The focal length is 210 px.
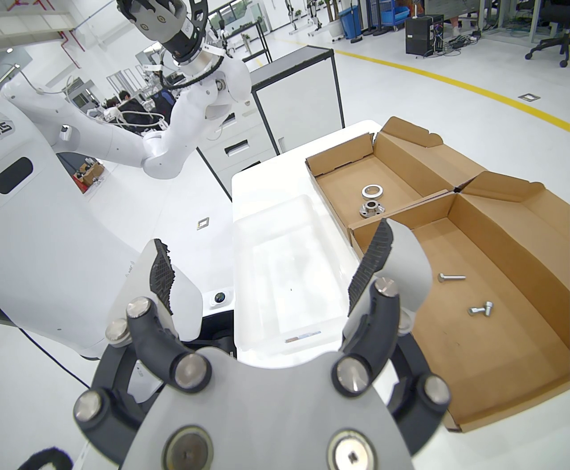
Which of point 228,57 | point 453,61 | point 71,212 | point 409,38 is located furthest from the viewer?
point 409,38

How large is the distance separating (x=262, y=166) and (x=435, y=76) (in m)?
2.802

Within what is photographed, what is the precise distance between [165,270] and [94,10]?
776.1 cm

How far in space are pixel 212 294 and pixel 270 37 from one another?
6411 millimetres

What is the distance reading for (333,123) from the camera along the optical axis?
1076mm

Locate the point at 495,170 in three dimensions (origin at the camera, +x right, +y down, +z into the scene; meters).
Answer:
(1.424, -0.363, 1.265)

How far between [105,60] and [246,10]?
367.6 centimetres

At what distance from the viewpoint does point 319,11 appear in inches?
178.31

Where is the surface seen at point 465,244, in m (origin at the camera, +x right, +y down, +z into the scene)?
(0.360, 0.034, 0.383)

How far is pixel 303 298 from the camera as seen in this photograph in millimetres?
435

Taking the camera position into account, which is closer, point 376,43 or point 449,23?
point 449,23

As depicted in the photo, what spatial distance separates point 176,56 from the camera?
325 millimetres

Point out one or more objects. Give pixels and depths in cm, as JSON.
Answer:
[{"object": "short silver bolt", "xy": [478, 310], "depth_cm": 30.6}, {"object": "long silver bolt", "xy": [452, 278], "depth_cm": 35.1}]

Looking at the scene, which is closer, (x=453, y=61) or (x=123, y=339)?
(x=123, y=339)

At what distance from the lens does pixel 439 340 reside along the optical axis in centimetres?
30.5

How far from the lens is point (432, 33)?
2614 millimetres

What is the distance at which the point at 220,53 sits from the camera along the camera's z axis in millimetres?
346

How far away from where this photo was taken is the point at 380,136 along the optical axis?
0.613 m
